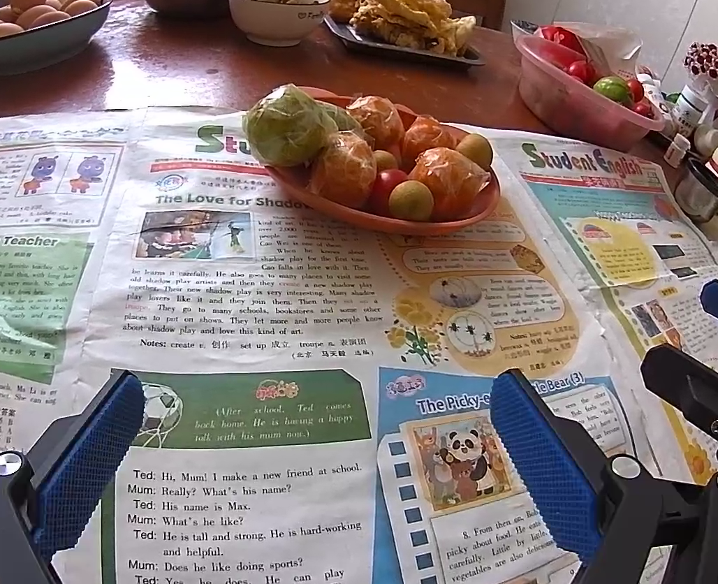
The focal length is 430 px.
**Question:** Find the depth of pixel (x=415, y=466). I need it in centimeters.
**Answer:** 16.3 cm.

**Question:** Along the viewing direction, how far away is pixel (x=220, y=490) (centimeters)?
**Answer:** 13.8 cm.

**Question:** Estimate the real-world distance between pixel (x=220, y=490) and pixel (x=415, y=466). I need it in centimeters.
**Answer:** 7.6 cm.

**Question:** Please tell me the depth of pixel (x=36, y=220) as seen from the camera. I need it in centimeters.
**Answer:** 18.9 cm.

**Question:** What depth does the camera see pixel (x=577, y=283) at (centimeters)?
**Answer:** 26.2 cm.

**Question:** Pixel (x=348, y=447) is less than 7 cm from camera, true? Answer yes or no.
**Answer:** No.

